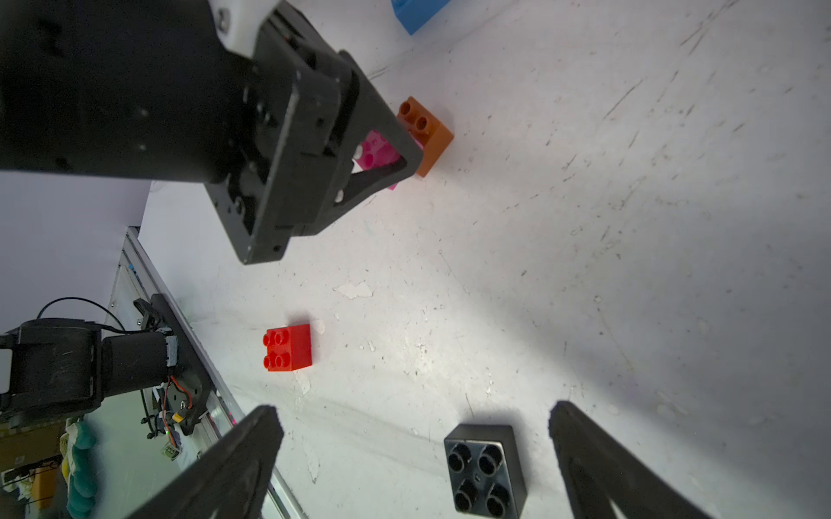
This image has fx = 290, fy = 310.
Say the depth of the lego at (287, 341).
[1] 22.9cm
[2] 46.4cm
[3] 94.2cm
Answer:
[1] 22.9cm
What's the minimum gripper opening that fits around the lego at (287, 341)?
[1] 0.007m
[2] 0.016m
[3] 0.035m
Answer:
[3] 0.035m
